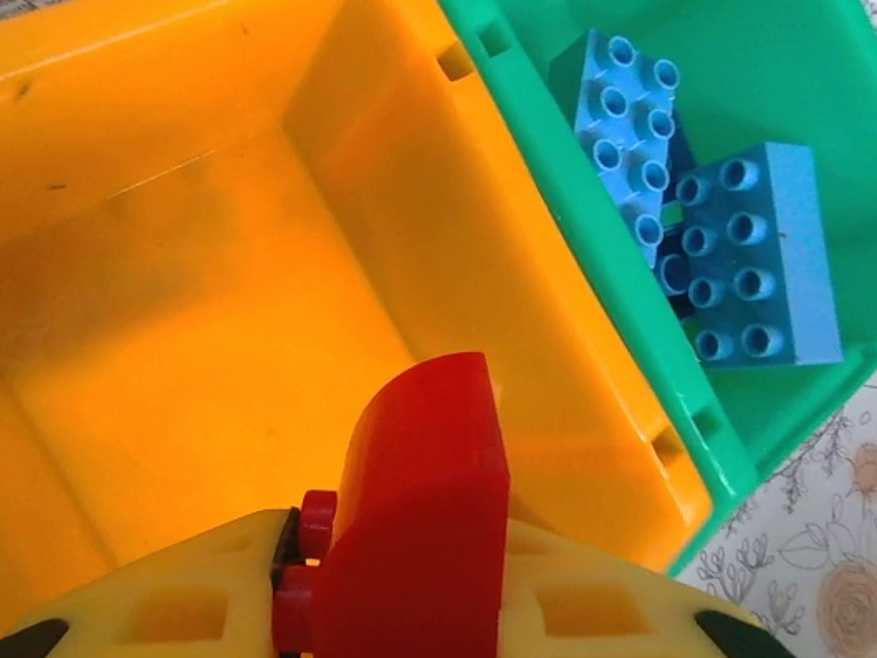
how long is the blue brick @ (753, 242) actually, not in the image
approximately 59 mm
how far away is the blue brick @ (753, 242) from the camera in this shot
approximately 180 mm
